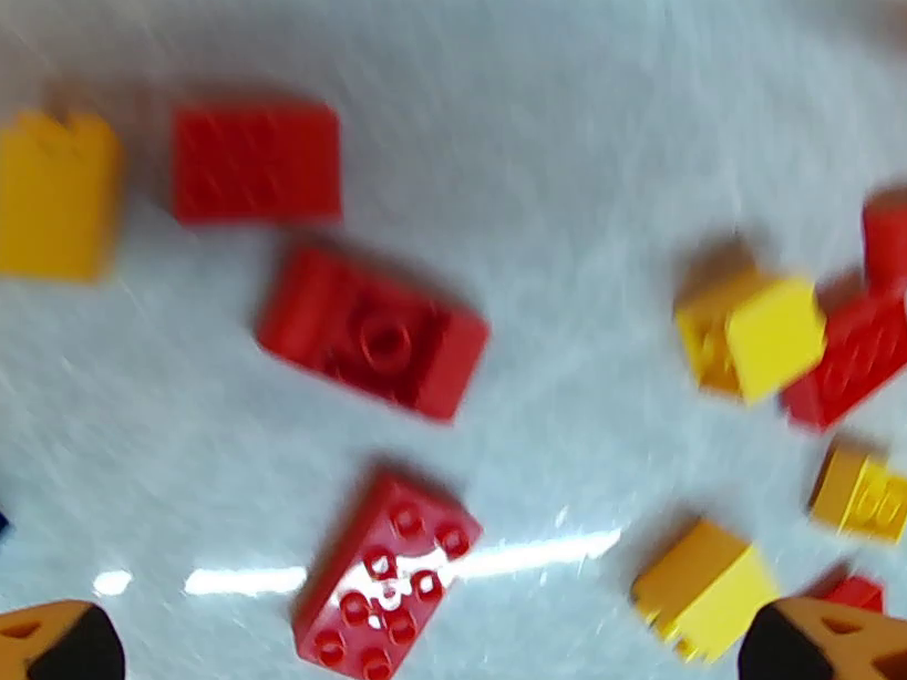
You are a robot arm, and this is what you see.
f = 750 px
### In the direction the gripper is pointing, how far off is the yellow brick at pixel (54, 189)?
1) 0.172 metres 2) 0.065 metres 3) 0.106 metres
3

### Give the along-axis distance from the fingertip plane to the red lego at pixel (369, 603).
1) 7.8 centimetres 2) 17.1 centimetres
1

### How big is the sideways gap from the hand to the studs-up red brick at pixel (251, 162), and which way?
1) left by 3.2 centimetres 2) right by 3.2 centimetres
1

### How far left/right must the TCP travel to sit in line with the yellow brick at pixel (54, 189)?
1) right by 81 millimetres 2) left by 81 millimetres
2

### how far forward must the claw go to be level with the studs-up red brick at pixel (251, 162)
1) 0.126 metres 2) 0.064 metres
1

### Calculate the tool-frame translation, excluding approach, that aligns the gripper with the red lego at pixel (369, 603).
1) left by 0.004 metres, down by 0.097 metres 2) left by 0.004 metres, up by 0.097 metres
1

